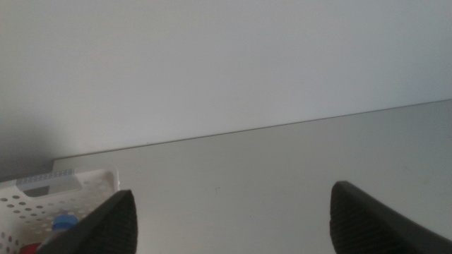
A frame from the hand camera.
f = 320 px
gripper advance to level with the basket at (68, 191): 10.3 inches
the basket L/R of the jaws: left
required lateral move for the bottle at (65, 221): left
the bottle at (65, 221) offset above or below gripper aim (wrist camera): down 8.1 inches
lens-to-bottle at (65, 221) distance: 17.2 inches
